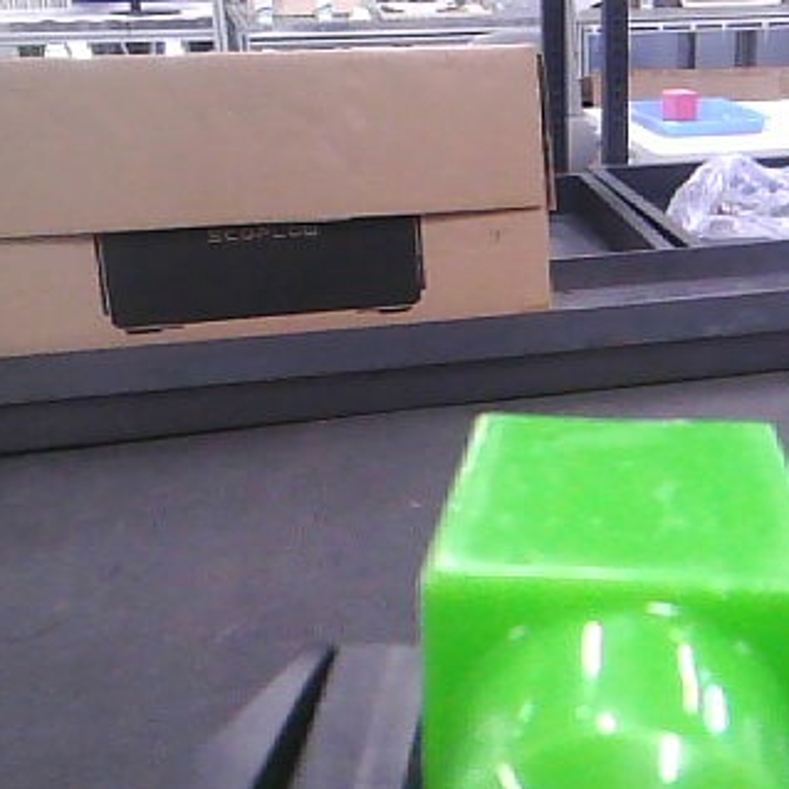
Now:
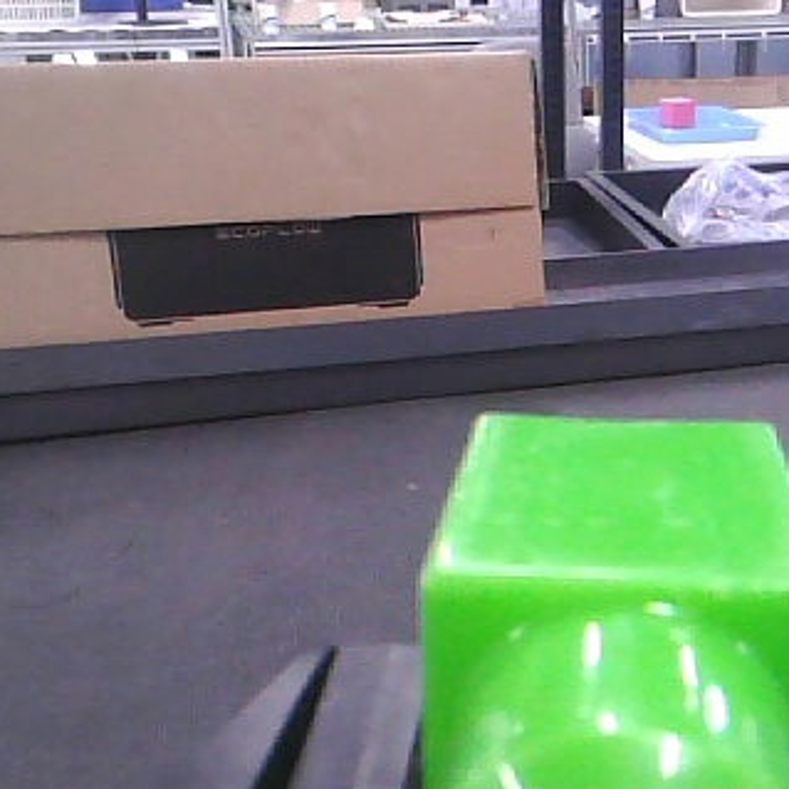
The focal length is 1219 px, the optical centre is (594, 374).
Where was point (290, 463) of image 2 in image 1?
[287, 477]
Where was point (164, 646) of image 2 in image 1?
[154, 679]
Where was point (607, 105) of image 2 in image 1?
[610, 97]
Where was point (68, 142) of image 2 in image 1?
[52, 140]
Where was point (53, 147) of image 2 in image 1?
[36, 145]
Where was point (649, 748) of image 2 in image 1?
moved
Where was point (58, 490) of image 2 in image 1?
[43, 507]
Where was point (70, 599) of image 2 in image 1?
[54, 627]
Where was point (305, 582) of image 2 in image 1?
[303, 607]
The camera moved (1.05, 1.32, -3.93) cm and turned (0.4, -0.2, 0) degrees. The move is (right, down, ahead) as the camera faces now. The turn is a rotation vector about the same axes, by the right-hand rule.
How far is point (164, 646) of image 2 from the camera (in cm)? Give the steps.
Same point in image 1: (154, 679)
Lens distortion: small
Corrected for the turn = (154, 679) rotated by (-0.4, 0.2, 0) degrees = (158, 688)
Shift in y = 688 - 646 = 42 px
Pixels from centre = 688 - 374 = 314 px
Depth = (focal length * move down - pixels from centre * move ahead) / shift = (1219 * 1.32 - 314 * (-3.93)) / 42 = (1609.08 - (-1234.02)) / 42 = 2843.1 / 42 = 67.7 cm
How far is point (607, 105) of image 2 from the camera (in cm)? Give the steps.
Same point in image 1: (610, 97)
Lens distortion: small
Corrected for the turn = (610, 97) rotated by (-0.4, 0.2, 0) degrees = (614, 106)
Shift in x = 614 - 607 = 7 px, too small to triangulate
Estimated depth: about 194.5 cm
